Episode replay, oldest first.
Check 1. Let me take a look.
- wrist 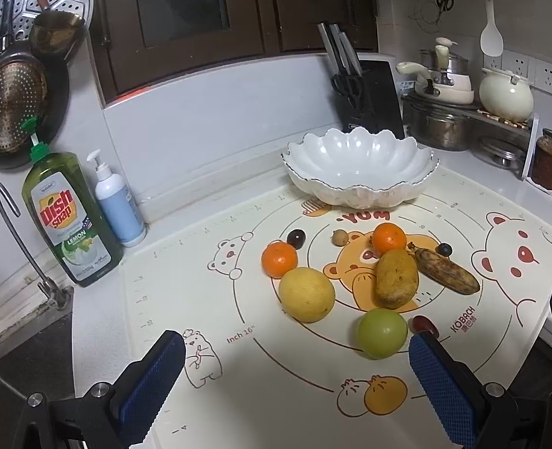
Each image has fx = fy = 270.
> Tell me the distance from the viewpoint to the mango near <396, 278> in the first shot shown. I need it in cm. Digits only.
26.6
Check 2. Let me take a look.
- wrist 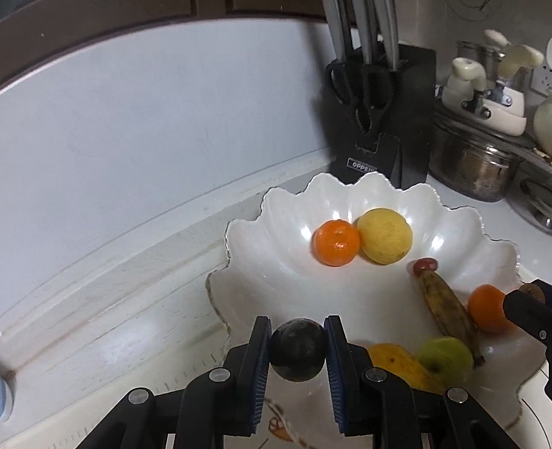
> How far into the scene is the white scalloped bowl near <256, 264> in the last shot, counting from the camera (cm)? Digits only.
23.7
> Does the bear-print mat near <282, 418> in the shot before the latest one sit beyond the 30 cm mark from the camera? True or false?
false
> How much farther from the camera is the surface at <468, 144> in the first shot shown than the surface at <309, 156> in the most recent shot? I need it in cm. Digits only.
23.2
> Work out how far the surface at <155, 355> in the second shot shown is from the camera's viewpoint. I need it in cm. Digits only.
20.9
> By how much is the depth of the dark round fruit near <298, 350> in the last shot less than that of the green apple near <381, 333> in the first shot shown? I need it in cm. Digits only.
11.0
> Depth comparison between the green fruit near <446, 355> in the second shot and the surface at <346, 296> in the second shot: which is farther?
surface at <346, 296> in the second shot
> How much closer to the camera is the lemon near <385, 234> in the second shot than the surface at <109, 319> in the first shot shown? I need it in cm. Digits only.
7.7
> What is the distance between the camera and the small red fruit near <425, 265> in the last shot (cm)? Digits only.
24.2
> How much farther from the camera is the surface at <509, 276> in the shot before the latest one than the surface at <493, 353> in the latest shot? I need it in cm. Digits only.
10.6
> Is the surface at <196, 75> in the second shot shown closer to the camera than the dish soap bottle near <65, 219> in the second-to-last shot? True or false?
true
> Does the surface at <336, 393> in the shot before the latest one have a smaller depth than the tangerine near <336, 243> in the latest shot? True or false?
true
